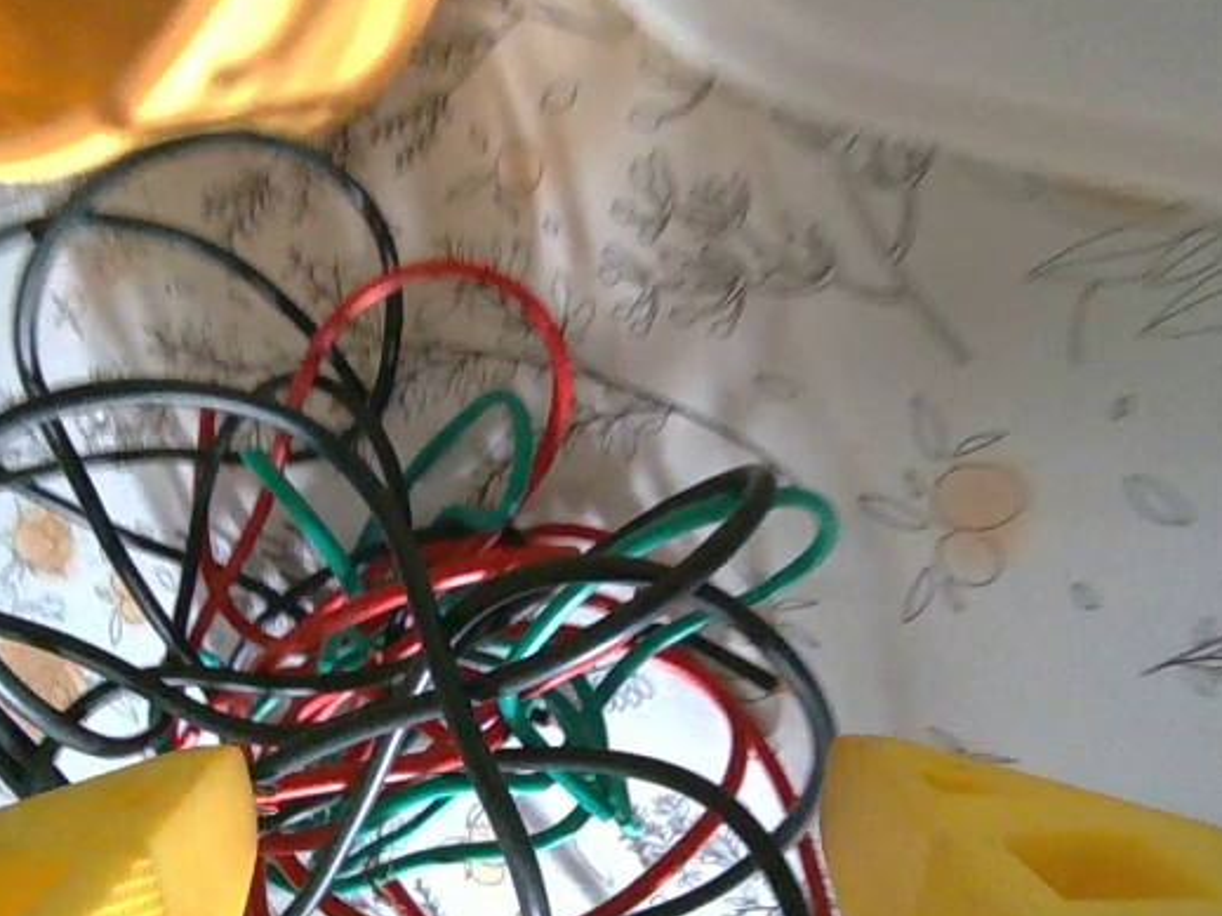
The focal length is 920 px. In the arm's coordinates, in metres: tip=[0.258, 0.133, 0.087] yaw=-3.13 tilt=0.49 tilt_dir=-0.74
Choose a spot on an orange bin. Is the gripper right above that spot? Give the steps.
Orange bin: at (27, 24)
Spot straight below the gripper: (670, 612)
Offset right in the picture ≈ -0.140 m
Offset up in the picture ≈ 0.114 m
Picture right, in the arm's axes = (cos(yaw), sin(yaw)) = (cos(-3.13), sin(-3.13)) = (-1.000, -0.012)
Picture up, in the arm's axes = (-sin(yaw), cos(yaw)) = (0.012, -1.000)
Move = offset right × picture right + offset up × picture up = -0.140 × (-1.000, -0.012) + 0.114 × (0.012, -1.000) = (0.141, -0.112) m
Target = tip + move = (0.258, 0.133) + (0.141, -0.112) = (0.399, 0.021) m
Length of the move = √(0.141² + (-0.112)²) = 0.180 m
Lined up (within 0.02 m)? 0.180 ≥ 0.02, so no
